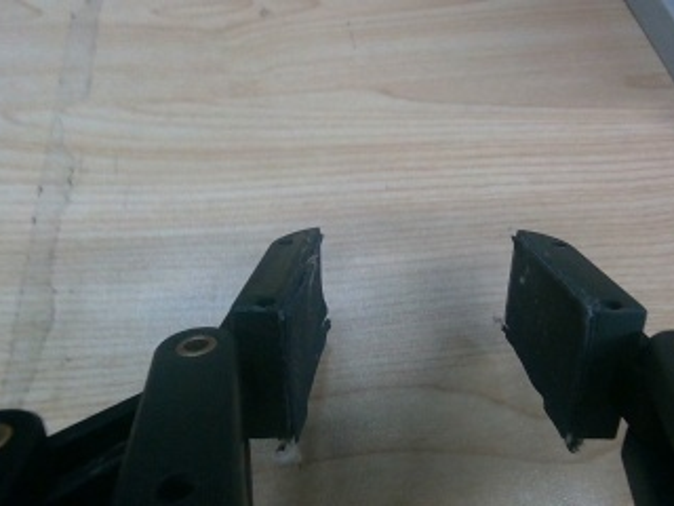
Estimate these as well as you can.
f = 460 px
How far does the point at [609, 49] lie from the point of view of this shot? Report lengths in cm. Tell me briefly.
Its depth is about 16.9cm.
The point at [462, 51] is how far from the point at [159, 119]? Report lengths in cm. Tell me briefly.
Roughly 10.9cm.
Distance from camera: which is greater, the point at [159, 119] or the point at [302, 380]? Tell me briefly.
It's the point at [159, 119].
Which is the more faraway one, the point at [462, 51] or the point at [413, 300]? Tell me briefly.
Probably the point at [462, 51].
